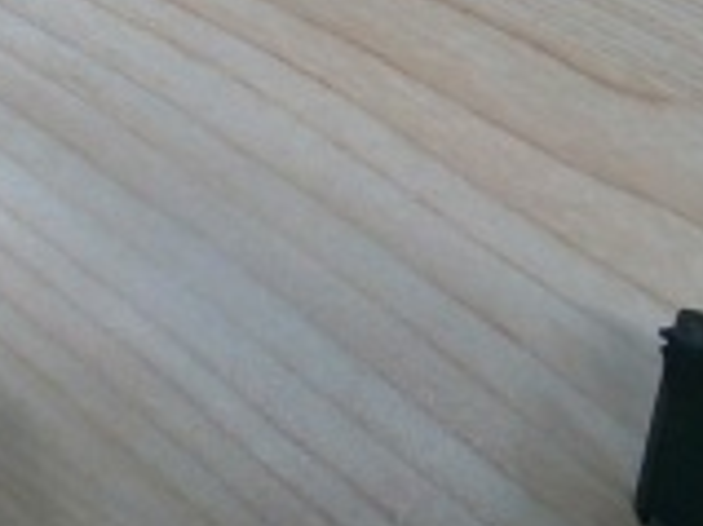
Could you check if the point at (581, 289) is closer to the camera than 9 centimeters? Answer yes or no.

no

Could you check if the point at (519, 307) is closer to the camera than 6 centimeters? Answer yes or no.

no

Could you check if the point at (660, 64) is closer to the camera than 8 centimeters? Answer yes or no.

no

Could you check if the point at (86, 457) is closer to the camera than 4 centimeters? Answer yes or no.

no

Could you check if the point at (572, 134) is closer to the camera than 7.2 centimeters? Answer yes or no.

no

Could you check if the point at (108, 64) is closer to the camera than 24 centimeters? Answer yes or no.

yes

